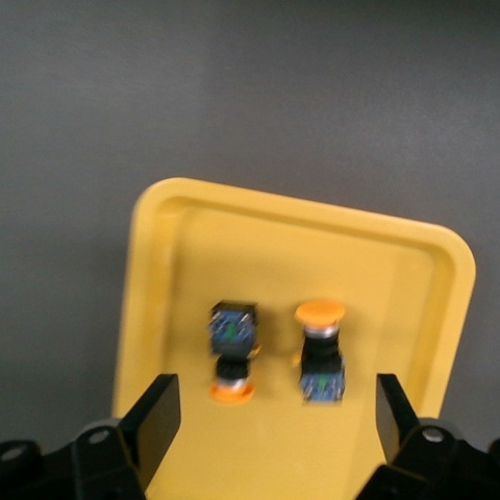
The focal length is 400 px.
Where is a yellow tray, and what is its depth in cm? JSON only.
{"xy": [210, 244], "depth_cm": 34.5}
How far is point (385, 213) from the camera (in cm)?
32.9
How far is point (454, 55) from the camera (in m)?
0.31
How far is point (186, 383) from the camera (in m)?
0.37
